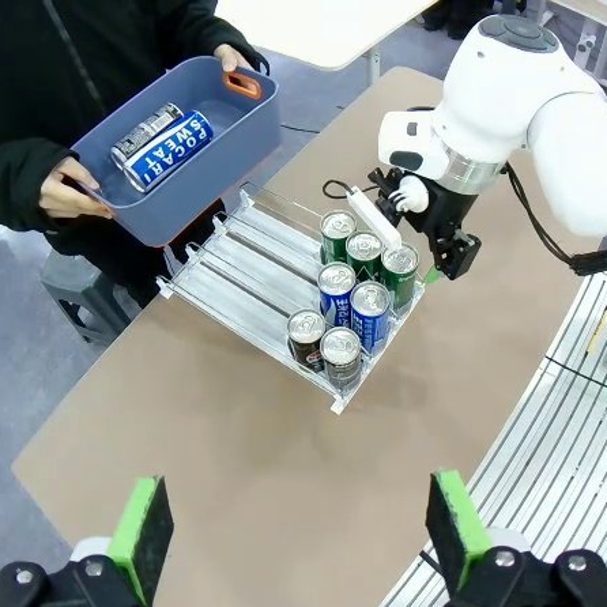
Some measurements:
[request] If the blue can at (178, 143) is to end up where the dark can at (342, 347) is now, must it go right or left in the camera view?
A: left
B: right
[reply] B
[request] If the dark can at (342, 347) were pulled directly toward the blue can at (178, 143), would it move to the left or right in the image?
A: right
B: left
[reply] B
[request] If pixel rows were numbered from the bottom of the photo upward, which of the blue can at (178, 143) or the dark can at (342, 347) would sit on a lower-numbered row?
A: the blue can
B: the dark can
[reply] B
